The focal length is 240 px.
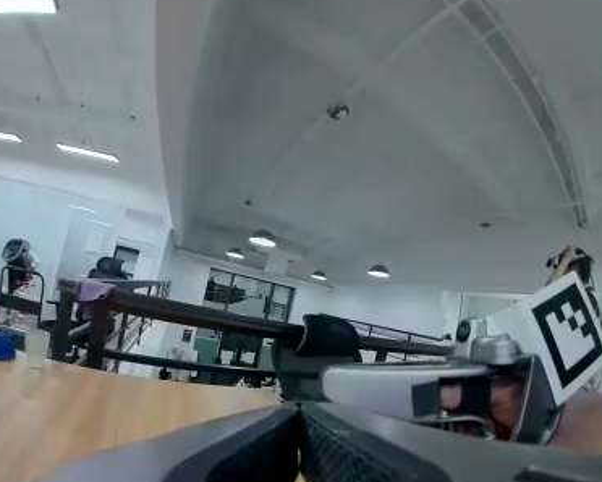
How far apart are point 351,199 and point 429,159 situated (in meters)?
1.740

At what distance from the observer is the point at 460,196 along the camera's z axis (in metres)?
3.837

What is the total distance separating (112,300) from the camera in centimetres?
72.4

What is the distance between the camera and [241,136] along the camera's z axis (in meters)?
3.645

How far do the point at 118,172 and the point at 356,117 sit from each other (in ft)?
16.068

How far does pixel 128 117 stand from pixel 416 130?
462.5 centimetres

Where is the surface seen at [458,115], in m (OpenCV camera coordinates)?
(1.811, -1.514, 2.506)

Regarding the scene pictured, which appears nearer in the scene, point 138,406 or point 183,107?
point 138,406

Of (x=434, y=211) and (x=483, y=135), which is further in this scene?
(x=434, y=211)

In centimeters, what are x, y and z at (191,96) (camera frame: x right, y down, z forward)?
(-66.1, -92.4, 137.9)

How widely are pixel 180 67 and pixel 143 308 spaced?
48.95 inches

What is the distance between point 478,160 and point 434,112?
1078 millimetres

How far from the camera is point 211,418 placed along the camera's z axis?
527 mm

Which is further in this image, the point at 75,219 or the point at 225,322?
the point at 75,219

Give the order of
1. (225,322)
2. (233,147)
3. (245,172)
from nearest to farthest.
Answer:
(225,322) → (233,147) → (245,172)

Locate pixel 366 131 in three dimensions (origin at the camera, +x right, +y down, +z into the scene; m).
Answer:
(0.867, -1.475, 3.179)

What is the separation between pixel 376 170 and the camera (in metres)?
3.853

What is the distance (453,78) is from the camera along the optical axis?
2.109 metres

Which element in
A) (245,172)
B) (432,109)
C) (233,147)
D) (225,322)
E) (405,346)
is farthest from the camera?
(245,172)

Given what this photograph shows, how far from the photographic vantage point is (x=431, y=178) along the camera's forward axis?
12.060ft

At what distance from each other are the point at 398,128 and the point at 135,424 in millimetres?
3591

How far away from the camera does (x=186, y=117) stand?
1542 millimetres

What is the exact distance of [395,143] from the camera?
3.228 meters
